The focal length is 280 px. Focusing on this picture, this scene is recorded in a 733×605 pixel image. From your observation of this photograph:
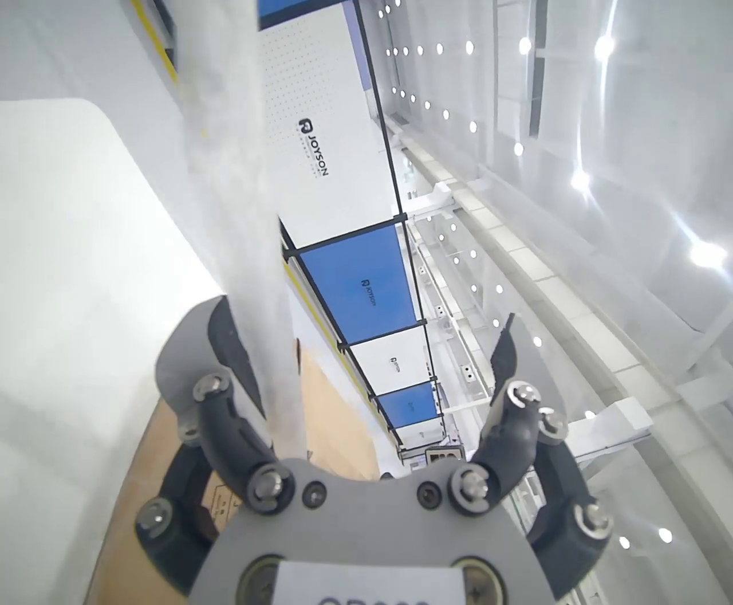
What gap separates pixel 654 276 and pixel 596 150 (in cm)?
295.8

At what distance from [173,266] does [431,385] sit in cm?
423.1

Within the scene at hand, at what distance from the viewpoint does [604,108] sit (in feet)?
16.86

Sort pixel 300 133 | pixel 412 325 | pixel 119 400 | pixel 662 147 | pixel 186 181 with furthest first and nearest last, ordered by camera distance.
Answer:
pixel 662 147, pixel 412 325, pixel 300 133, pixel 186 181, pixel 119 400

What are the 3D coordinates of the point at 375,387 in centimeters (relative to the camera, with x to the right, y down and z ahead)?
(4.0, 126.5, 406.8)

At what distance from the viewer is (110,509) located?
208 mm

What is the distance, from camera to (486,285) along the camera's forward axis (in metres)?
9.05

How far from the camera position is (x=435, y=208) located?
364.94 inches

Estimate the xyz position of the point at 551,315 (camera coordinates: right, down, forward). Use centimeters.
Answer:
(495.8, 37.4, 752.2)

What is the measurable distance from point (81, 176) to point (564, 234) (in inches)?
347.75

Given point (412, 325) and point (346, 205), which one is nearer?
point (346, 205)

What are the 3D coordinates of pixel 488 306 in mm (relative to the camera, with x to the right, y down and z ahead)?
(3800, 138, 9016)

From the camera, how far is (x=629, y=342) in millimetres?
6192

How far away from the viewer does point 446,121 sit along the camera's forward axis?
31.429 ft

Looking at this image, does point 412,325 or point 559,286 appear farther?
point 559,286

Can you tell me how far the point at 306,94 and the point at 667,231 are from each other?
22.585 ft

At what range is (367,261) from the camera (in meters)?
2.67

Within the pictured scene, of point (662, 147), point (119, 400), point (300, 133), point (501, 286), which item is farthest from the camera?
point (501, 286)

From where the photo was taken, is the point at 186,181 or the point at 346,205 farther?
the point at 346,205

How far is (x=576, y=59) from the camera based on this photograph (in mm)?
5240

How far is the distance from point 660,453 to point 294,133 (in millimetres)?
8281

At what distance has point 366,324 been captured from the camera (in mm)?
3224

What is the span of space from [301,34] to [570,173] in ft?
23.66
